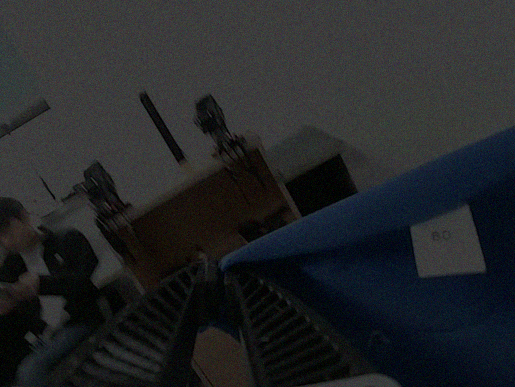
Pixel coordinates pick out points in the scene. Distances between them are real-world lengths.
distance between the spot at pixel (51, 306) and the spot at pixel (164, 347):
2.18m
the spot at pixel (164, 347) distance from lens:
0.09m
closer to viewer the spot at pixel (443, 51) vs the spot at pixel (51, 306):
The spot at pixel (443, 51)
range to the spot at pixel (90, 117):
2.00m
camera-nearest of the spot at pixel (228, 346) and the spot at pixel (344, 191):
The spot at pixel (228, 346)
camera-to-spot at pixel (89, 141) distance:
2.03m
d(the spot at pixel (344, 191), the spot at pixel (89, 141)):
1.24m
